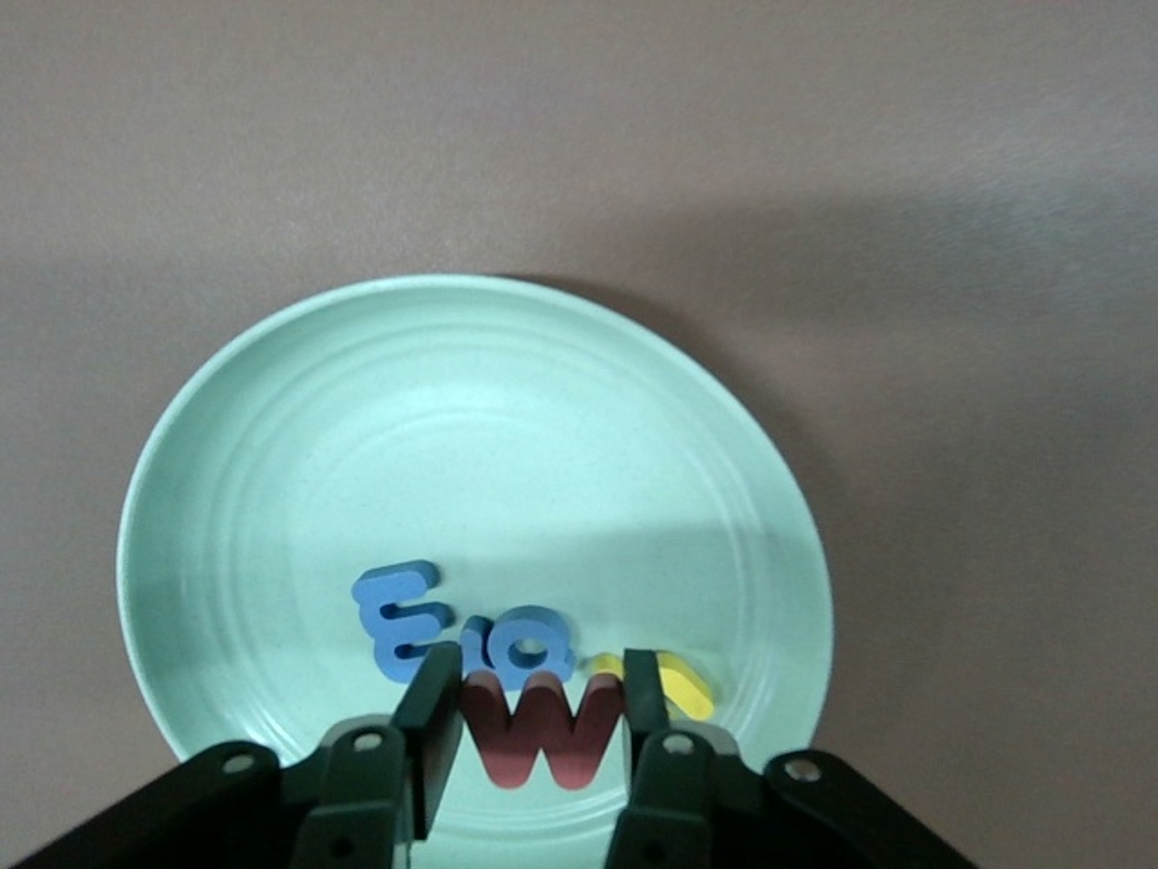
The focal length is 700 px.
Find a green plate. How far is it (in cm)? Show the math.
Pixel: (493, 429)
Opposite edges: (124, 515), (813, 523)
Apparent size = sqrt((813 - 124)^2 + (523 - 515)^2) = 689 px
Real size: about 18.5 cm
Distance from the camera = focal length * real size / apparent size = 700 * 18.5 / 689 = 18.8 cm
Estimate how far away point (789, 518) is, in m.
0.18
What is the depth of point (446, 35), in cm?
17.9
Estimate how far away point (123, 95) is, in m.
0.19
